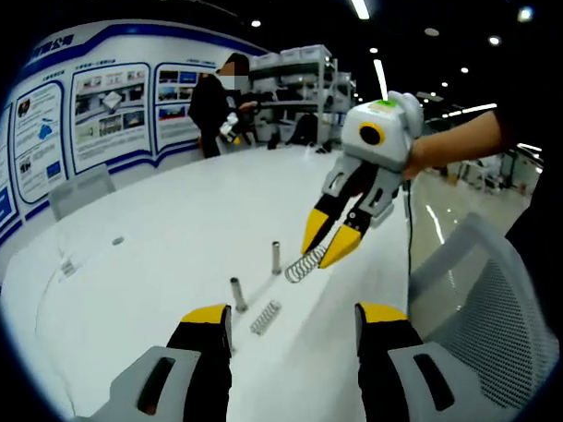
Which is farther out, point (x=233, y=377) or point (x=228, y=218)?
point (x=228, y=218)
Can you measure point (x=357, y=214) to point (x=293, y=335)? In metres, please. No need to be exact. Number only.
0.17
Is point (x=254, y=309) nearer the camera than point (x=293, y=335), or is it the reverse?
point (x=293, y=335)
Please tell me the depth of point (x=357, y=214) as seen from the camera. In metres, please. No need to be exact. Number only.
0.18
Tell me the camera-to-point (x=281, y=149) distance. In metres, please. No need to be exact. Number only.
1.55
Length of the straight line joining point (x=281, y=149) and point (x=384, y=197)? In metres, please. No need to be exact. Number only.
1.46
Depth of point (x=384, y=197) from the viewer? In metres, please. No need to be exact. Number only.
0.18
